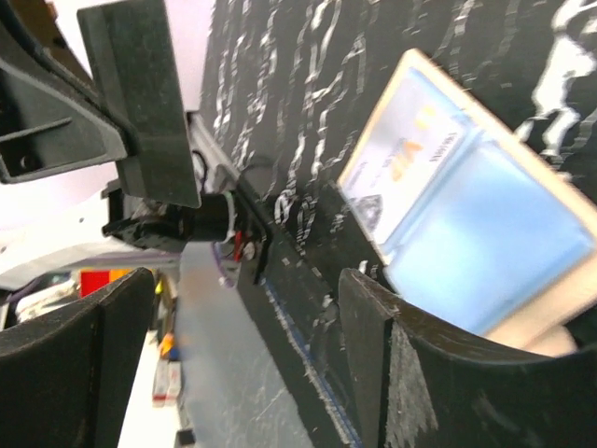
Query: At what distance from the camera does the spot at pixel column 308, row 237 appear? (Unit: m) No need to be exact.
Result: About 0.35 m from the camera.
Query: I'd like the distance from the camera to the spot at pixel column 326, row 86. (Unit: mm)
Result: I'd estimate 328 mm.
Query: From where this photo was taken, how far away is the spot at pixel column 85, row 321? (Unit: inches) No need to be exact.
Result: Around 3 in.
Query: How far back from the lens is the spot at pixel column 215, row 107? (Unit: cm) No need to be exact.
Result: Estimated at 60 cm.
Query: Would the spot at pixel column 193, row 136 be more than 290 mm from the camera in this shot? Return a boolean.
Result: True
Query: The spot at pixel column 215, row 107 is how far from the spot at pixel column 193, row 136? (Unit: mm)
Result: I'd say 133 mm.
